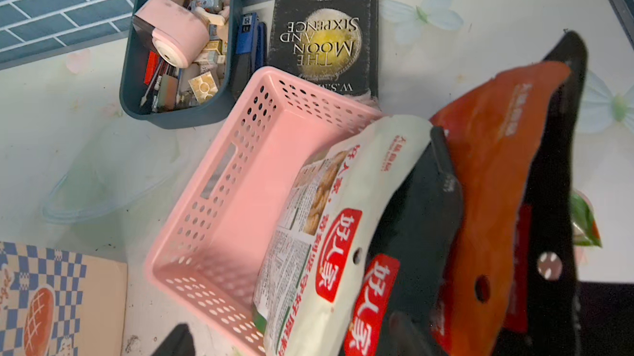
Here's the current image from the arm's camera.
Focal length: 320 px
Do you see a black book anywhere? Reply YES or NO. YES
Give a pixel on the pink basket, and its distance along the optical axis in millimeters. (237, 176), 415mm
